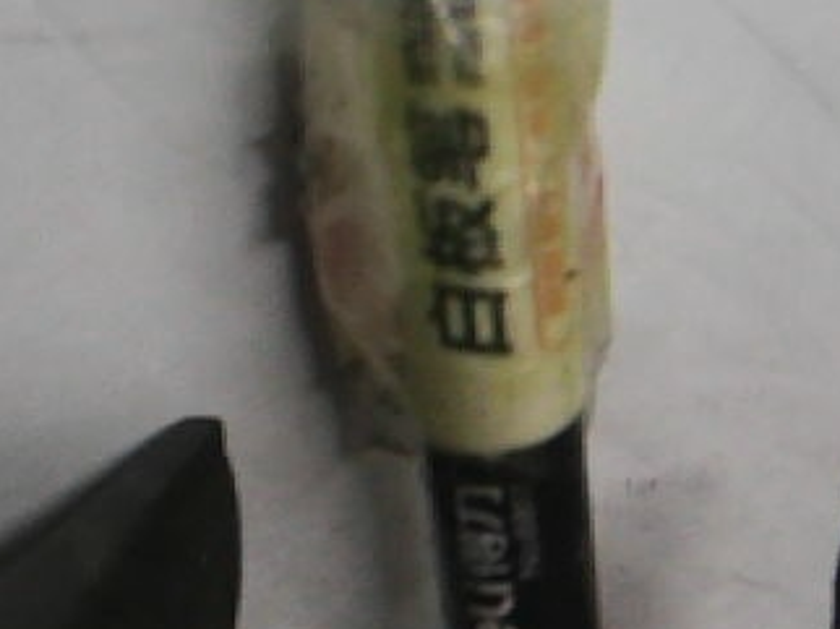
> distance gripper fingertips→the marker at [478, 22]?
approx. 2.0 inches
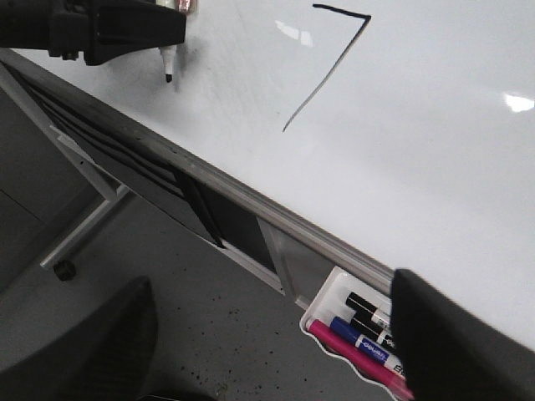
> distance gripper fingertips→the marker at [340, 326]?
approx. 13.2 inches
